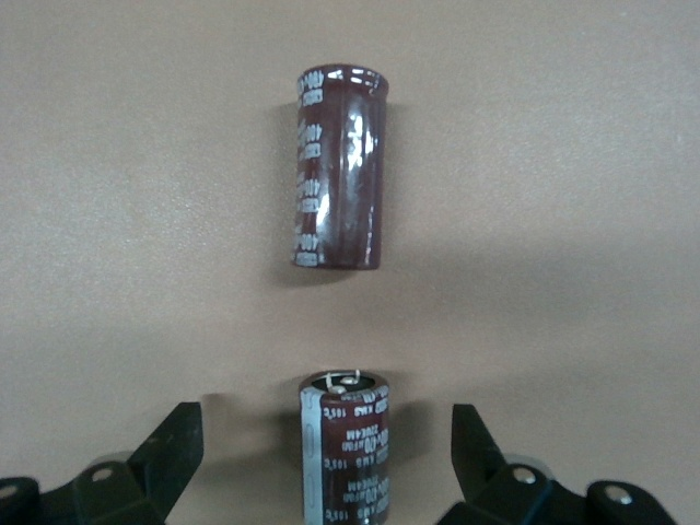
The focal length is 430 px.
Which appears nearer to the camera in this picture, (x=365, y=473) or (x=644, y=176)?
(x=365, y=473)

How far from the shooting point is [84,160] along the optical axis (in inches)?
5.85

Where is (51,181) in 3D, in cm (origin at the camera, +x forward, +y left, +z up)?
(14.8, 10.6, 3.0)

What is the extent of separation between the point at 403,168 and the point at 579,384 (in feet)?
0.35

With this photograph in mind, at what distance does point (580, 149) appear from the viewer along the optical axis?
160mm

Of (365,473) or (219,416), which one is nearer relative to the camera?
(365,473)

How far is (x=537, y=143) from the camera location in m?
0.16

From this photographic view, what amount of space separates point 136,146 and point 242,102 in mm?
41

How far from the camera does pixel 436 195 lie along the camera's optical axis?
6.19 inches

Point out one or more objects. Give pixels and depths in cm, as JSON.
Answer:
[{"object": "upright maroon cylindrical electrolytic capacitor", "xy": [345, 448], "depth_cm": 13.0}]

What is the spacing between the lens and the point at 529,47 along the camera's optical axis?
15.7 cm

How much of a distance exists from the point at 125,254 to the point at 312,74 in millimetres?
91

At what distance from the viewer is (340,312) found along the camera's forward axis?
0.16m

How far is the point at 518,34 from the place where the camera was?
0.16 meters

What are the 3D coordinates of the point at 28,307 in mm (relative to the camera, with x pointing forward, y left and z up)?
(149, 115, -14)

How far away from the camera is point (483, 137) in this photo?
0.16m

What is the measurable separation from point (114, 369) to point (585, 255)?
18.1cm
